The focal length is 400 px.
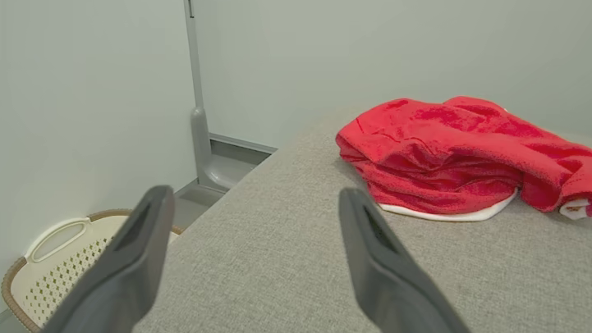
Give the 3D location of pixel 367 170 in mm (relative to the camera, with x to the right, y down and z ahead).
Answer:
(61, 3, 358)

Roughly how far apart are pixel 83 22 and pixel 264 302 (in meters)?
0.52

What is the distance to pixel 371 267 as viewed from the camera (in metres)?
0.08

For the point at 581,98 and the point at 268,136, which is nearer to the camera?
the point at 581,98

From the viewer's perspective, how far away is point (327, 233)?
32.3cm

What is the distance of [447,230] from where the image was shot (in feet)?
1.06

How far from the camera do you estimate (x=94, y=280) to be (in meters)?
0.07

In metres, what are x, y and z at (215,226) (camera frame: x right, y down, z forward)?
(-0.070, 0.053, 0.341)

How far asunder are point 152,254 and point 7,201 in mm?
586

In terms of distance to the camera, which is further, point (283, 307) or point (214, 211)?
point (214, 211)

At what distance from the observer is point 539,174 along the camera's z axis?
1.076 feet

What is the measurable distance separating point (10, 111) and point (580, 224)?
0.64m

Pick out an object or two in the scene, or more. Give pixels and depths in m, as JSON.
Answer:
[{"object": "cushion", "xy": [539, 323], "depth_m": 0.255}, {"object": "cream perforated basket", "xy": [62, 265], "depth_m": 0.617}, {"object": "garment", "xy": [456, 154], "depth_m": 0.337}]

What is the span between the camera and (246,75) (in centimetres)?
100.6

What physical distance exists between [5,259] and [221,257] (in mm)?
452

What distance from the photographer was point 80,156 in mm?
612

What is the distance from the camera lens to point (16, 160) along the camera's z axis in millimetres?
523

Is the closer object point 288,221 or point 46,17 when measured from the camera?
point 288,221
